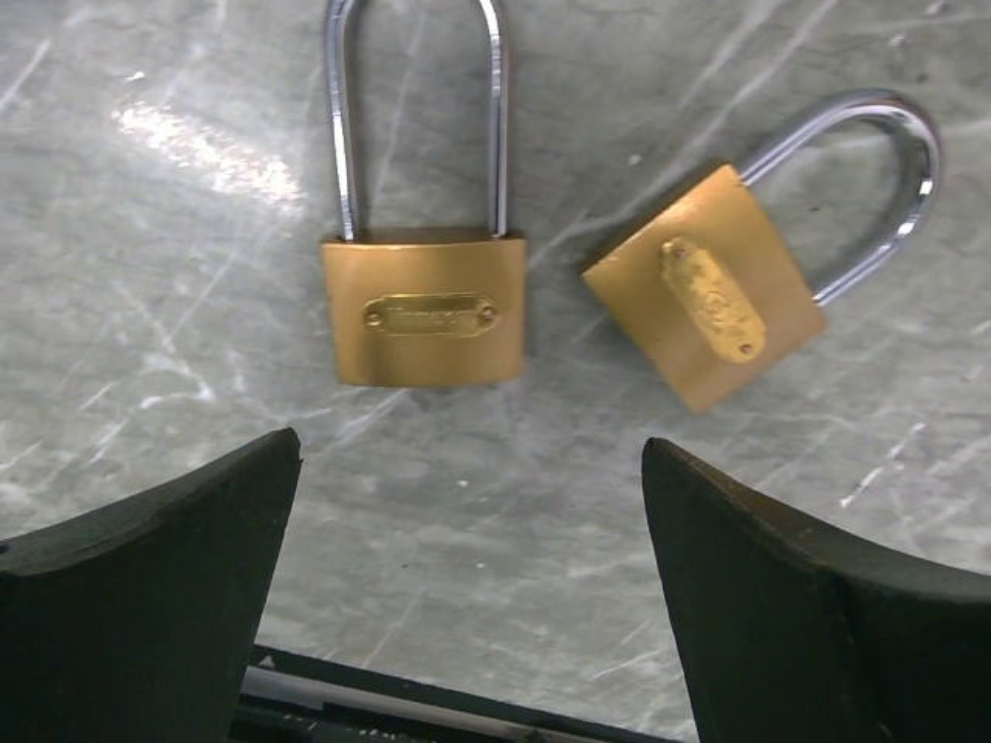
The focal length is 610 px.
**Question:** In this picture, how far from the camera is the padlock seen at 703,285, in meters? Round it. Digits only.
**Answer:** 0.17

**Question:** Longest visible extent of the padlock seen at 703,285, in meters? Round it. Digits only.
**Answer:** 0.10

